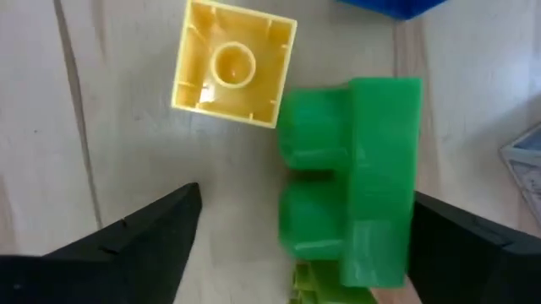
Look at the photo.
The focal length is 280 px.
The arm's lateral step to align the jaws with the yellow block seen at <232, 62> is 2.1 centimetres left.
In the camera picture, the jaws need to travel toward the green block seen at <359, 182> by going up.
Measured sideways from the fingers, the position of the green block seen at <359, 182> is 1.5 centimetres right.
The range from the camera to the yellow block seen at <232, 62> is 8.2 centimetres.
